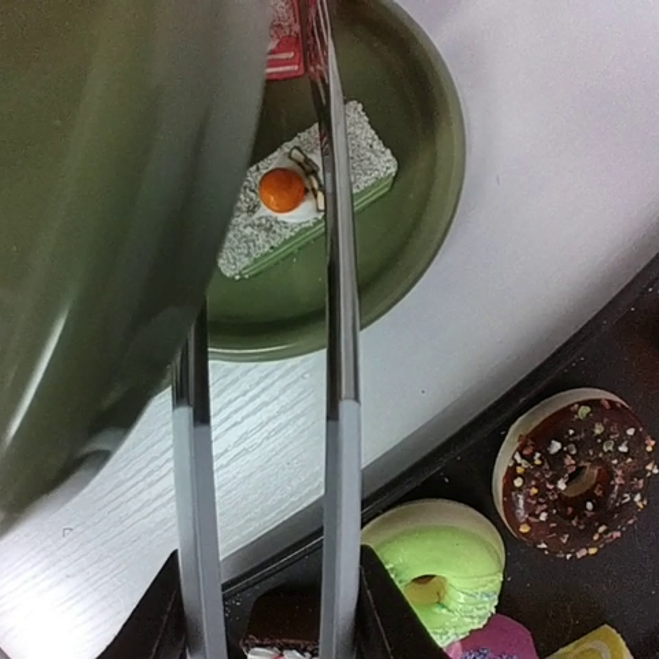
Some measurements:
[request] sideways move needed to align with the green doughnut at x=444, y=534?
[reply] right by 6cm
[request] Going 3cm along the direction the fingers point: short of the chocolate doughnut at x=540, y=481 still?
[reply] yes
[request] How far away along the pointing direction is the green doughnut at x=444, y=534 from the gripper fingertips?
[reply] approximately 4cm
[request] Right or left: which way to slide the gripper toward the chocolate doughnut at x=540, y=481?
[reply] right
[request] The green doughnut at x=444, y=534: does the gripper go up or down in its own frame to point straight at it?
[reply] down
